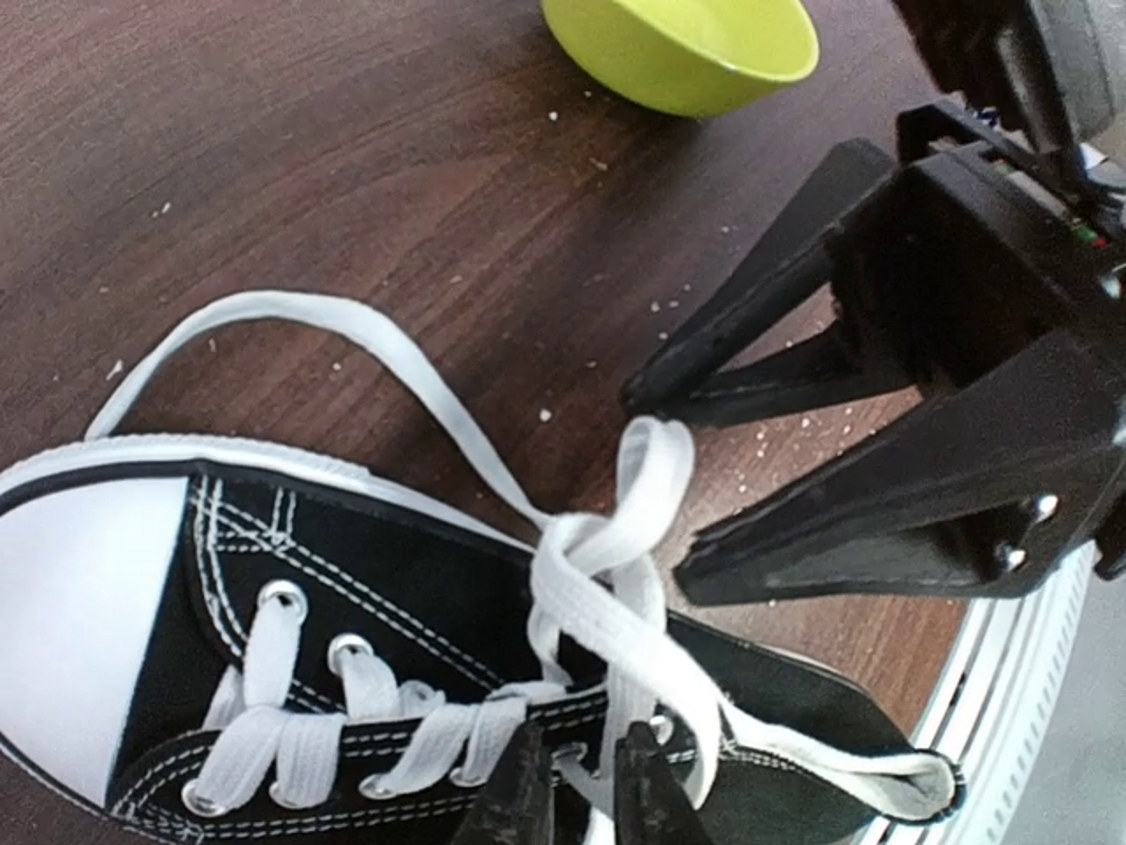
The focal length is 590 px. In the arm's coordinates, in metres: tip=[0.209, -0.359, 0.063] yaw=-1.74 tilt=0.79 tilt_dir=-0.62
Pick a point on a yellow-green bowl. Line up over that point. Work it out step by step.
Yellow-green bowl: pixel (678, 57)
Going straight down, the gripper lands at: (567, 737)
Offset right in the picture ≈ 0.032 m
Offset up in the picture ≈ 0.181 m
Picture right, in the arm's axes = (cos(yaw), sin(yaw)) = (cos(-1.74), sin(-1.74)) = (-0.168, -0.986)
Picture up, in the arm's axes = (-sin(yaw), cos(yaw)) = (0.986, -0.168)
Move = offset right * picture right + offset up * picture up = 0.032 * (-0.168, -0.986) + 0.181 * (0.986, -0.168) = (0.173, -0.062) m
New position = tip + move = (0.209, -0.359) + (0.173, -0.062) = (0.382, -0.421) m
Distance to move = sqrt(0.173^2 + (-0.062)^2) = 0.184 m
Lined up to begin with (within 0.02 m)? 0.184 >= 0.02, so no
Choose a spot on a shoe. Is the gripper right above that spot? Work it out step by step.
Shoe: pixel (264, 643)
Going straight down, the gripper lands at: (567, 737)
Offset right in the picture ≈ -0.054 m
Offset up in the picture ≈ 0.016 m
Picture right, in the arm's axes = (cos(yaw), sin(yaw)) = (cos(-1.74), sin(-1.74)) = (-0.168, -0.986)
Picture up, in the arm's axes = (-sin(yaw), cos(yaw)) = (0.986, -0.168)
Move = offset right * picture right + offset up * picture up = -0.054 * (-0.168, -0.986) + 0.016 * (0.986, -0.168) = (0.025, 0.051) m
New position = tip + move = (0.209, -0.359) + (0.025, 0.051) = (0.234, -0.308) m
Distance to move = sqrt(0.025^2 + 0.051^2) = 0.057 m
Lined up (within 0.02 m)? 0.057 >= 0.02, so no
